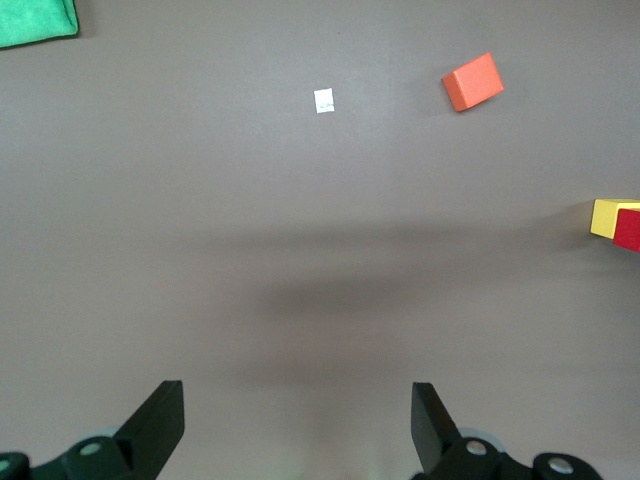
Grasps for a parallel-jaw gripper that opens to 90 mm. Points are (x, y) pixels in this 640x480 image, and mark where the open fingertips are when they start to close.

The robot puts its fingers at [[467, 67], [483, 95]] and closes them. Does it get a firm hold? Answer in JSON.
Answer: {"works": false, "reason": "too_narrow"}

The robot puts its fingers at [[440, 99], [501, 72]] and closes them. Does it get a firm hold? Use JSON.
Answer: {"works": true}

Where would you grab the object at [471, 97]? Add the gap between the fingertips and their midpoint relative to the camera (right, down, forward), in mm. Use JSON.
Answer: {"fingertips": [[458, 52], [479, 116]], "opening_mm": 86, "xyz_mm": [191, -208, 502]}

